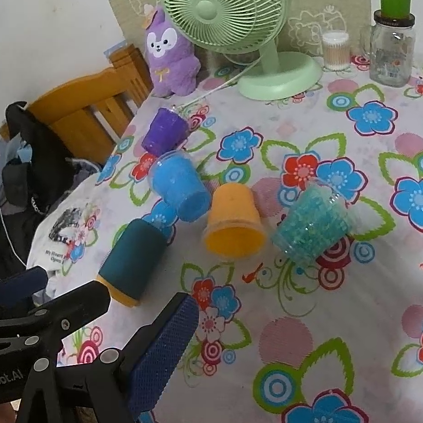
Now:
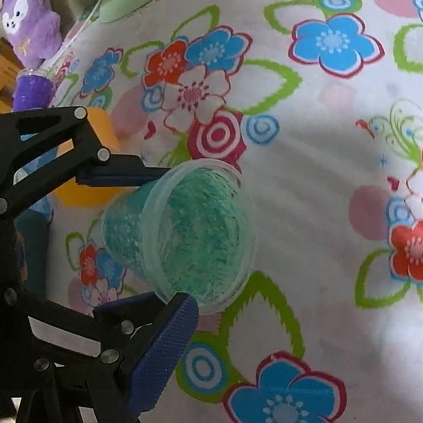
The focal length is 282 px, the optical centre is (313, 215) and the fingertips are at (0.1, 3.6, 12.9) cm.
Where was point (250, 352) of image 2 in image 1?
[316, 385]
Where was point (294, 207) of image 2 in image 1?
[371, 305]
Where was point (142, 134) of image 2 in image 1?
[275, 220]
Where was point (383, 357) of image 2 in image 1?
[398, 406]
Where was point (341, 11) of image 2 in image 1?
out of view
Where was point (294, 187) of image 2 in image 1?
[374, 294]
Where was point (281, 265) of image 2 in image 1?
[354, 337]
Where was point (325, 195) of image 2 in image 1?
[391, 304]
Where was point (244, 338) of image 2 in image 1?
[316, 375]
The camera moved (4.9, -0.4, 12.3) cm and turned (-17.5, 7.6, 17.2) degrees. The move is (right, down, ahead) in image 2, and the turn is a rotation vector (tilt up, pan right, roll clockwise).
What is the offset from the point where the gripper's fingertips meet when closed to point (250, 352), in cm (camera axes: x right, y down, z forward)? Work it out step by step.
Same point in image 1: (316, 385)
Lens distortion: too large to triangulate
Depth ≈ 17.0 cm
Right of the camera ≈ -4.3 cm
Down from the camera ≈ 9.2 cm
Offset = (right, down, depth) - fingertips = (-4.3, 9.2, 17.0) - (0.1, 3.6, 12.9) = (-4.4, 5.6, 4.1) cm
Between the fingers? no
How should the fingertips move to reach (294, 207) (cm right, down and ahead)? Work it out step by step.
Same point in image 1: (371, 305)
Lens distortion: too large to triangulate
Depth ≈ 18.6 cm
Right of the camera = (x - centre x) · depth / focal length = (294 - 313) · 18.6 / 282 = -1.3 cm
Down from the camera = (y - centre y) · depth / focal length = (207 - 215) · 18.6 / 282 = -0.5 cm
Offset = (right, down, depth) - fingertips = (-1.3, -0.5, 18.6) - (0.1, 3.6, 12.9) = (-1.4, -4.1, 5.7) cm
Between the fingers? no
